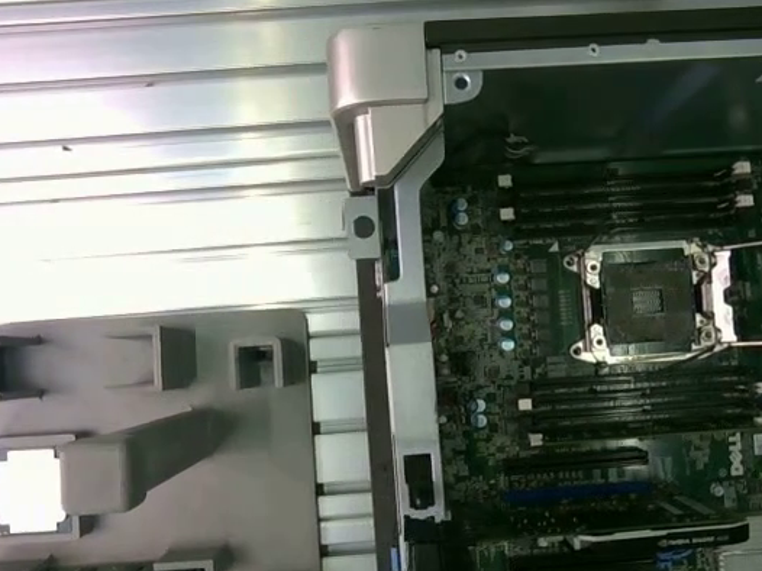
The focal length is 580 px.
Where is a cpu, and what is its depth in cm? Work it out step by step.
Location: (31, 489)
Opposite edges: (24, 450), (32, 532)
Apparent span = sqrt((32 - 24)^2 + (532 - 450)^2) = 82 px
Real span ≈ 5.0 cm
Distance from the camera = focal length * real span / apparent span = 580 * 5.0 / 82 = 35.4 cm
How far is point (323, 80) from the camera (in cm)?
38.1
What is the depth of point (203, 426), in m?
0.35
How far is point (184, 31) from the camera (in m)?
0.38
